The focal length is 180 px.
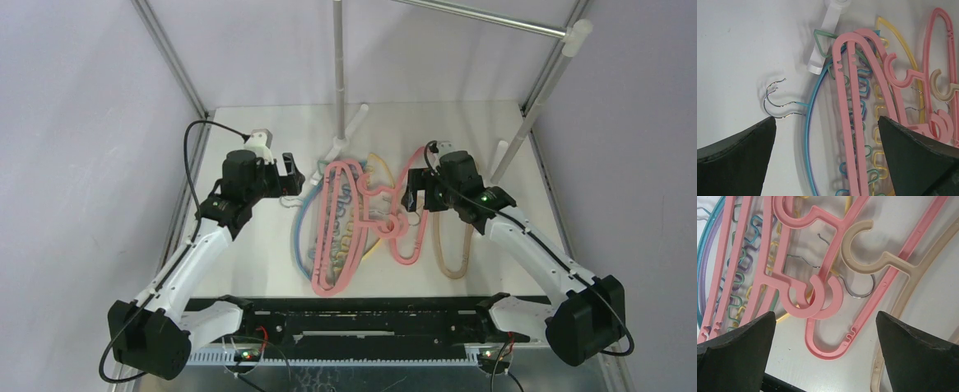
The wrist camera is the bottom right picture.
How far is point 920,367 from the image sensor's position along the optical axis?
0.262ft

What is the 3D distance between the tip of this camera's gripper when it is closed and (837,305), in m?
0.123

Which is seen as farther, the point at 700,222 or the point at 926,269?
the point at 700,222

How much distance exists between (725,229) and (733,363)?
31.3 centimetres

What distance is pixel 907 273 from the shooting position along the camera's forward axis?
0.267m

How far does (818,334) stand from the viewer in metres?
0.319

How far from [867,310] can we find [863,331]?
0.039 metres

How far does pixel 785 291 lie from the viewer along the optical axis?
288 mm

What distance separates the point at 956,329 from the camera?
10.10 inches

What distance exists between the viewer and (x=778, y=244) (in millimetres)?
300

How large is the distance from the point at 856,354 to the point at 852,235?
196 mm

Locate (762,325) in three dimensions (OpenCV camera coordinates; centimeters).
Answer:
(-4.4, 2.2, 12.0)

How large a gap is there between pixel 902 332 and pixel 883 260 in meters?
0.194

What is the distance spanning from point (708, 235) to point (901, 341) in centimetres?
42.0

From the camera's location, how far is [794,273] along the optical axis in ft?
1.059

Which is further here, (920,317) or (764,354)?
(920,317)

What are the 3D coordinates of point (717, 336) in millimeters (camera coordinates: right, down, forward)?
(-226, 86, 358)

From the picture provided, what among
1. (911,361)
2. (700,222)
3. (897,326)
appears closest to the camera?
(911,361)

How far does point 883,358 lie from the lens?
0.945 feet

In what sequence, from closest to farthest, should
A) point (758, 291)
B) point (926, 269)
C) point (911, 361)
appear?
point (911, 361)
point (926, 269)
point (758, 291)

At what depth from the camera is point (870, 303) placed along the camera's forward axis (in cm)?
28.4

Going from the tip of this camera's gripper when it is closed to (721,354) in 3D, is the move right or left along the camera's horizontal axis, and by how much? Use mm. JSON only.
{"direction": "left", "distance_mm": 42}

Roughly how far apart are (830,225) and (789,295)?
13.9cm

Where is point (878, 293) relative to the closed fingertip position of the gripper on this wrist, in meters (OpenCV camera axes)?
(0.081, -0.018, 0.129)

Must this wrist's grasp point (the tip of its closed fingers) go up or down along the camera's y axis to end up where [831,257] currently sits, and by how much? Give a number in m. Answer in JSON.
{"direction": "up", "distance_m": 0.075}

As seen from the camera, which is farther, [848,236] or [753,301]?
[753,301]

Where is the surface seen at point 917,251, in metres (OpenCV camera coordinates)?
(0.134, -0.064, 0.263)
